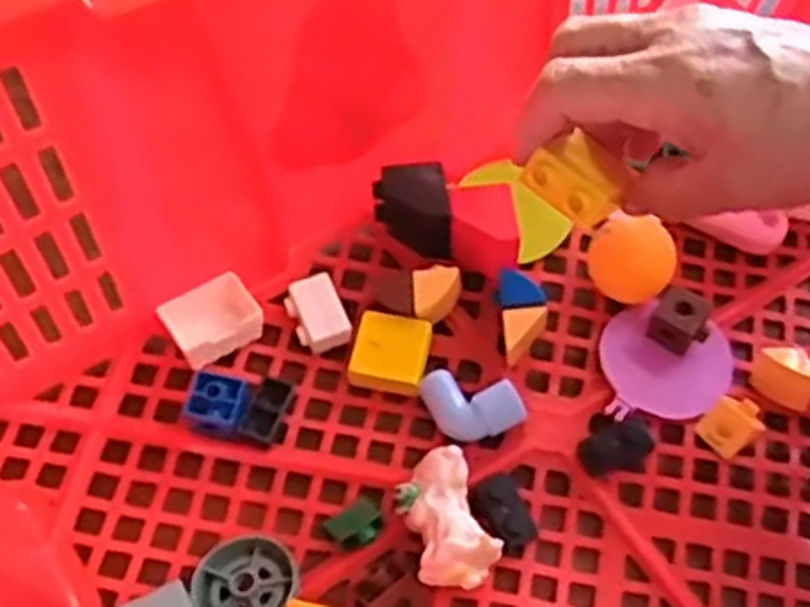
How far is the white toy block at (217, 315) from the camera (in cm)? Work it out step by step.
Endpoints: (172, 342), (256, 299)
Real span ≈ 4.0 cm
Span in pixels = √((256 - 172)² + (342 - 299)²) = 94 px
Focal length ≈ 1020 px
Distance from the camera = focal length · real span / span in pixels = 1020 · 4.0 / 94 = 43.4 cm
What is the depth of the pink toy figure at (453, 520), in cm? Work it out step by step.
Endpoints: (420, 460), (474, 591)
Real span ≈ 5.5 cm
Span in pixels = √((474 - 420)² + (591 - 460)²) = 142 px
Distance from the camera = focal length · real span / span in pixels = 1020 · 5.5 / 142 = 39.5 cm
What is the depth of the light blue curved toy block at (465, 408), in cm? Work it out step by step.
Endpoints: (424, 407), (527, 407)
Real span ≈ 4.3 cm
Span in pixels = 527 - 424 = 103 px
Distance from the camera = focal length · real span / span in pixels = 1020 · 4.3 / 103 = 42.6 cm
